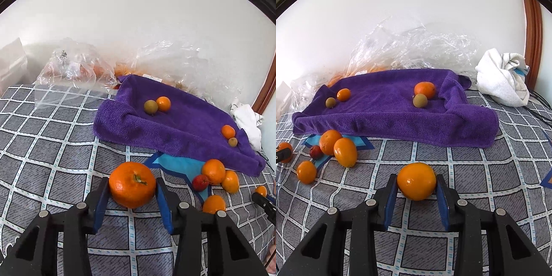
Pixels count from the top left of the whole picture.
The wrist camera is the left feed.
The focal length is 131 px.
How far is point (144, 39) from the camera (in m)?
0.320
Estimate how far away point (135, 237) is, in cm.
9.7
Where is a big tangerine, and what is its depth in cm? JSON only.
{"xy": [132, 184], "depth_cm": 9.5}
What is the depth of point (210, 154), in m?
0.182
